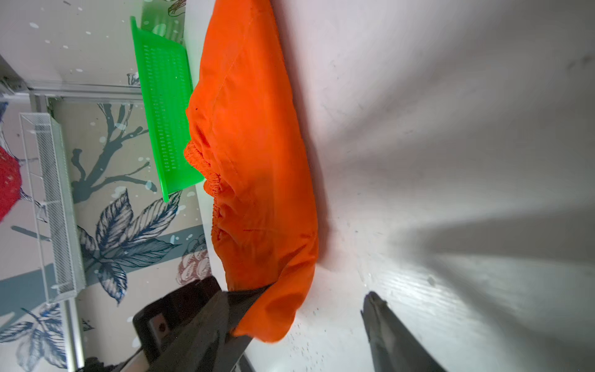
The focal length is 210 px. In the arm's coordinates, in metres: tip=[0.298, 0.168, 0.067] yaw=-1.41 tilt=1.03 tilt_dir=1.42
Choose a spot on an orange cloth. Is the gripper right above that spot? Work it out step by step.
Orange cloth: at (246, 150)
Going straight down, the gripper lands at: (373, 263)
Gap right in the picture ≈ -0.125 m
Gap up in the picture ≈ 0.057 m
Picture right, in the arm's axes = (cos(yaw), sin(yaw)) = (cos(-1.41), sin(-1.41)) = (0.160, -0.987)
Picture up, in the arm's axes = (-sin(yaw), cos(yaw)) = (0.987, 0.160)
Move = gap right × picture right + gap up × picture up = -0.125 × (0.160, -0.987) + 0.057 × (0.987, 0.160) = (0.036, 0.132) m
Goal = tip + move = (0.298, 0.168) + (0.036, 0.132) = (0.334, 0.300) m
Length of the move = √(0.036² + 0.132²) = 0.137 m
Lined up (within 0.02 m)? 0.137 ≥ 0.02, so no
